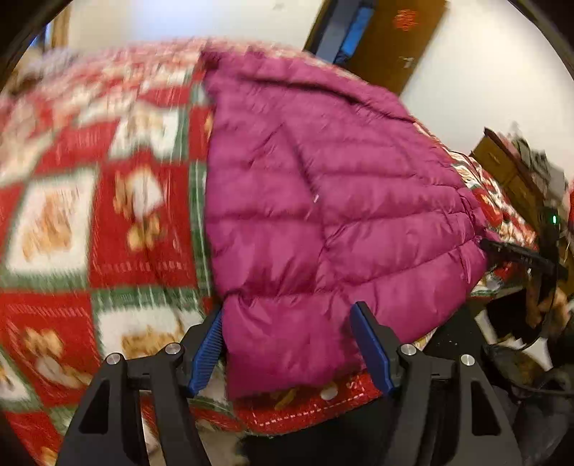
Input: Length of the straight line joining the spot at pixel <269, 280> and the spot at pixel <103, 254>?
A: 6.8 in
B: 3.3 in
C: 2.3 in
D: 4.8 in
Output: B
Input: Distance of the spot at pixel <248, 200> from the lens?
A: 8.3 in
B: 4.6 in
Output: B
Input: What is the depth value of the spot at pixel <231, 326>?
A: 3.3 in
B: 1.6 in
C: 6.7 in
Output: A
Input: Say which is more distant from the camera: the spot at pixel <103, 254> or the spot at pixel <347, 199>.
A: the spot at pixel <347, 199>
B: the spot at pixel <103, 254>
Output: A
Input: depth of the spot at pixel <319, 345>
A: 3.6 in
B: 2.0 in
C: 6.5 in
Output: A
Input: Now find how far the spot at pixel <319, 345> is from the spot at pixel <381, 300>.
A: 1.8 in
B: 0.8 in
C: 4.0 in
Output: A
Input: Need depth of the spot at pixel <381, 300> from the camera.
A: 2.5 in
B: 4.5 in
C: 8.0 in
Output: B
